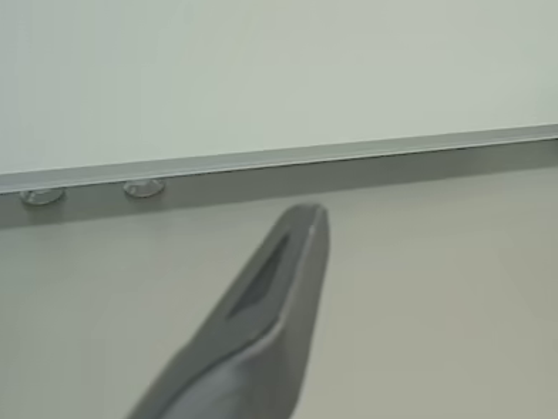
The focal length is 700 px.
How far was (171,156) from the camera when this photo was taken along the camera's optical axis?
66.8cm

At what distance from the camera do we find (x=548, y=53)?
653 mm

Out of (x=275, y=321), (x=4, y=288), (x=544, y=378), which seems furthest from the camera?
(x=4, y=288)

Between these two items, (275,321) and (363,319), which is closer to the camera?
(275,321)

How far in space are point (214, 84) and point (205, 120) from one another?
37 millimetres

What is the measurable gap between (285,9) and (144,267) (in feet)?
0.887

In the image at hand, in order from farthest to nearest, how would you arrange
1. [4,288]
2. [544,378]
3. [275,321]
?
[4,288] → [544,378] → [275,321]

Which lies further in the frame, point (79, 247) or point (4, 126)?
point (79, 247)

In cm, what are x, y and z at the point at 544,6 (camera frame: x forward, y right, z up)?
(61.7, 24.9, 19.4)

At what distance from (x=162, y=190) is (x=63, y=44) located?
0.213 m

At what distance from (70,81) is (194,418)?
0.565m

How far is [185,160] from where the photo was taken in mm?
676

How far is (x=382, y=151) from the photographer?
704 millimetres

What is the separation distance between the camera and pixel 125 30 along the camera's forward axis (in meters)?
0.582

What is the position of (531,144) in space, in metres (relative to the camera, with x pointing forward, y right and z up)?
(0.813, 0.310, 0.081)

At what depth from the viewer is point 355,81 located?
643 millimetres

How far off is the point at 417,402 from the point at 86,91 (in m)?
0.372

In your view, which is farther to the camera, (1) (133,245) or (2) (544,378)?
(1) (133,245)

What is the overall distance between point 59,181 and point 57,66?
0.118m

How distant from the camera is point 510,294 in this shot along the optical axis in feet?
2.115

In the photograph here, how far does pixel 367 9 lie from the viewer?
596 mm

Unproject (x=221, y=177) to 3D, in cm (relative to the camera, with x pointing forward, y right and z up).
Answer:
(77.4, -5.7, 3.5)

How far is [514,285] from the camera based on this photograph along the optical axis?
0.653 meters
